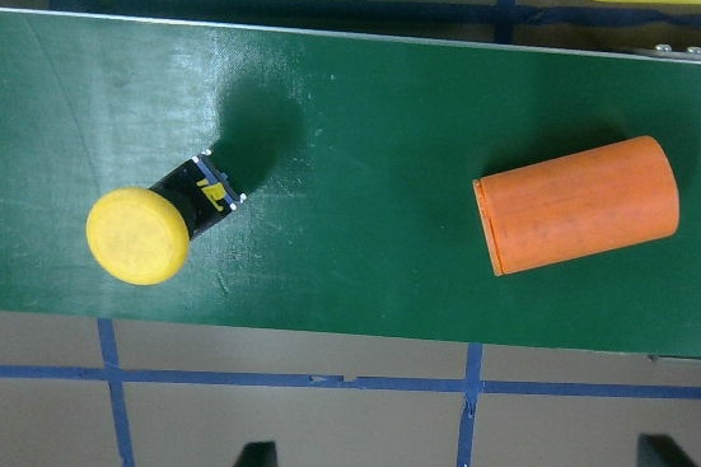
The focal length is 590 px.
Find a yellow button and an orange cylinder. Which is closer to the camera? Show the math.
Yellow button: at (136, 230), depth: about 22.7 cm
Orange cylinder: at (603, 199), depth: about 25.9 cm
Depths: 22.7 < 25.9
Answer: yellow button
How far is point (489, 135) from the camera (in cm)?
27.7
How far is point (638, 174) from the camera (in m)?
0.26
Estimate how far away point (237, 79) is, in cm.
26.8
